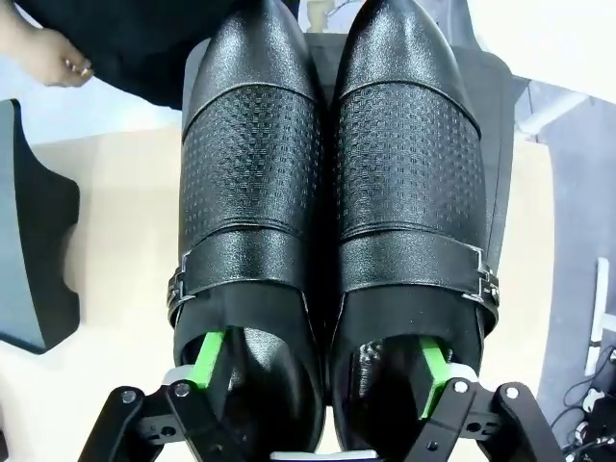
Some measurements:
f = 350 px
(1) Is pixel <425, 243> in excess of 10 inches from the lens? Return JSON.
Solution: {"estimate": false}
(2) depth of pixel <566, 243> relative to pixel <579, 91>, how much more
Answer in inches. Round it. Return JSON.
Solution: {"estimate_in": 31}
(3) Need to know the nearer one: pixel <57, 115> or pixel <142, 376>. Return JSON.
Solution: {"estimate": "pixel <142, 376>"}
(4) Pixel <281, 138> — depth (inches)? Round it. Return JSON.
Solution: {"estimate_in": 6}
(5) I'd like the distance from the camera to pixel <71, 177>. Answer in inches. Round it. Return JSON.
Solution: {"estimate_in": 13}
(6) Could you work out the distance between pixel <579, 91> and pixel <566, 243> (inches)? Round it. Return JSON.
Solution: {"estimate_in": 41}
